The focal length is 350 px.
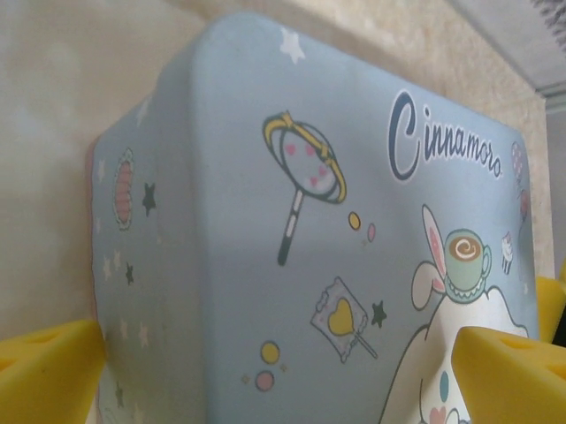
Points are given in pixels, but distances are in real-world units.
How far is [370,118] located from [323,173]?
2.0cm

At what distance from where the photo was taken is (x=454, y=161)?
0.100 metres

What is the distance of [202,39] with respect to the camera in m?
0.052

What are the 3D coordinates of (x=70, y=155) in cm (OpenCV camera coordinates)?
(-6.2, -1.8, 10.3)

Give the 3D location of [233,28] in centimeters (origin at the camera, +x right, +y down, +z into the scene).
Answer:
(-0.7, -3.0, 5.5)

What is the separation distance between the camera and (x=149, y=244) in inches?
2.63

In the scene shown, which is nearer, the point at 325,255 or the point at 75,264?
the point at 325,255

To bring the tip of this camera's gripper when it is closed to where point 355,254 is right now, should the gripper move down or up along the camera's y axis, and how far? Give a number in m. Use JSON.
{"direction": "up", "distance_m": 0.026}

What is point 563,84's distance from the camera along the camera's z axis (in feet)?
1.813

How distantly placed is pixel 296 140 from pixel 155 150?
0.026 meters

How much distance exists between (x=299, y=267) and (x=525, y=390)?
5.3cm

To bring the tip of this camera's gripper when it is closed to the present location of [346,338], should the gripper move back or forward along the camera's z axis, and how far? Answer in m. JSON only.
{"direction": "back", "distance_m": 0.026}

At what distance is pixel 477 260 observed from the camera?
109 mm

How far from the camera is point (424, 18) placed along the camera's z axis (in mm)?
267

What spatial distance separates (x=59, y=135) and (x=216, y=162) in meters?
0.076

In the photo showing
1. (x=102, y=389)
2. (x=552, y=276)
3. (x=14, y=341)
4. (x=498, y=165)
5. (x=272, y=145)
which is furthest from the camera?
(x=552, y=276)

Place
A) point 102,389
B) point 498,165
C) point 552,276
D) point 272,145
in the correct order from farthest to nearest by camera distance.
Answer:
1. point 552,276
2. point 498,165
3. point 102,389
4. point 272,145

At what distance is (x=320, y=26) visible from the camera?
183 millimetres

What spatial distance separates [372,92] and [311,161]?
2.6cm

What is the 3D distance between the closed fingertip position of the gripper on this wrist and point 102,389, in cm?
5.4

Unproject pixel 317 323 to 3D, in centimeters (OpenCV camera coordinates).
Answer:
(0.7, 2.0, 6.3)

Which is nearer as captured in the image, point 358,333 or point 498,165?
point 358,333

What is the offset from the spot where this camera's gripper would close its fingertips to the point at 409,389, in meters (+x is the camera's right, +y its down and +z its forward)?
(0.031, 0.007, -0.011)

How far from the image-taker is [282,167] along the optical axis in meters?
0.059

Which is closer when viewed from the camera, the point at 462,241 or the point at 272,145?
the point at 272,145

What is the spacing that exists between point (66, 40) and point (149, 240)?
79 millimetres

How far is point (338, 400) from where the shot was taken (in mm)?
66
